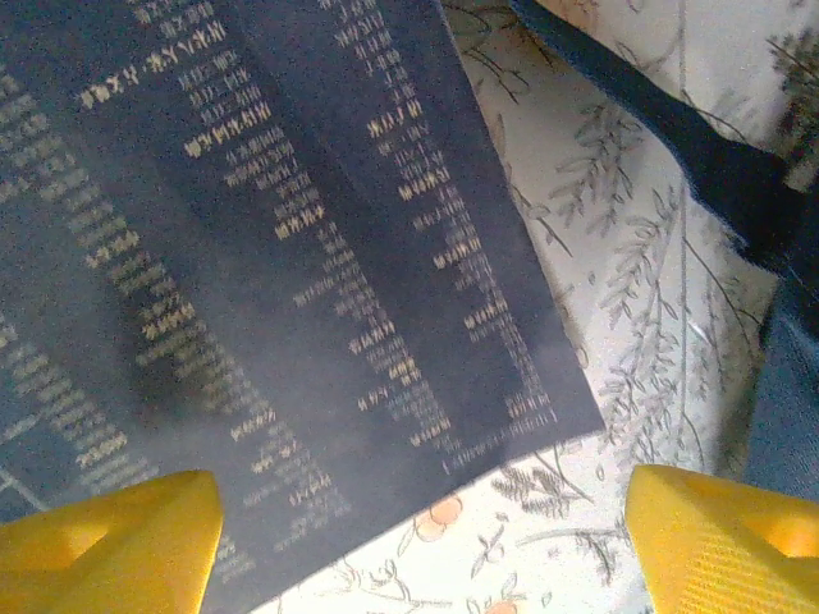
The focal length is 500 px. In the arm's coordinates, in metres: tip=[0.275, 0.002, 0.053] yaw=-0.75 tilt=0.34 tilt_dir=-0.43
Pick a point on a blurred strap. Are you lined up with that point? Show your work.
Blurred strap: at (640, 104)
Spot straight below the gripper: (384, 414)
Gap right in the picture ≈ 0.070 m
Gap up in the picture ≈ 0.069 m
Picture right, in the arm's axes = (cos(yaw), sin(yaw)) = (cos(-0.75), sin(-0.75)) = (0.732, -0.682)
Picture up, in the arm's axes = (-sin(yaw), cos(yaw)) = (0.682, 0.732)
Move = gap right × picture right + gap up × picture up = 0.070 × (0.732, -0.682) + 0.069 × (0.682, 0.732) = (0.098, 0.003) m
Goal = tip + move = (0.275, 0.002) + (0.098, 0.003) = (0.373, 0.005) m
Length of the move = √(0.098² + 0.003²) = 0.098 m
Lined up (within 0.02 m)? 0.098 ≥ 0.02, so no
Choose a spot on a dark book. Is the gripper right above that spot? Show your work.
Dark book: at (280, 280)
Spot straight below the gripper: (384, 414)
Gap right in the picture ≈ -0.020 m
Gap up in the picture ≈ 0.036 m
Picture right, in the arm's axes = (cos(yaw), sin(yaw)) = (cos(-0.75), sin(-0.75)) = (0.732, -0.682)
Picture up, in the arm's axes = (-sin(yaw), cos(yaw)) = (0.682, 0.732)
Move = gap right × picture right + gap up × picture up = -0.020 × (0.732, -0.682) + 0.036 × (0.682, 0.732) = (0.010, 0.040) m
Goal = tip + move = (0.275, 0.002) + (0.010, 0.040) = (0.285, 0.042) m
Length of the move = √(0.010² + 0.040²) = 0.041 m
Lined up (within 0.02 m)? 0.041 ≥ 0.02, so no
